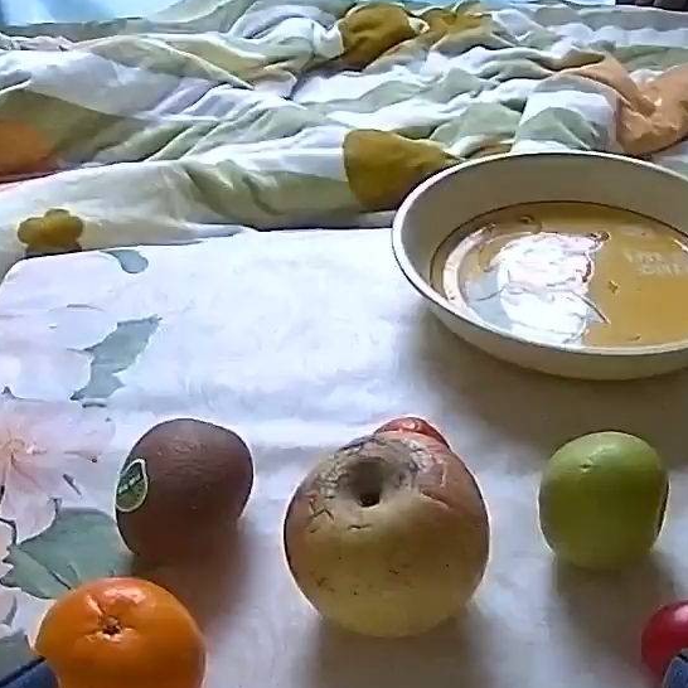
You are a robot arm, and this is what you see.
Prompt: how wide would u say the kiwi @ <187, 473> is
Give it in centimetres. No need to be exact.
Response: Approximately 5cm.

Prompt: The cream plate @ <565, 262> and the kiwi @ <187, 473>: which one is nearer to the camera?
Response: The kiwi.

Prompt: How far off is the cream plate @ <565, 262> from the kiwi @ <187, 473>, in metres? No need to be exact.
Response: Approximately 0.25m.

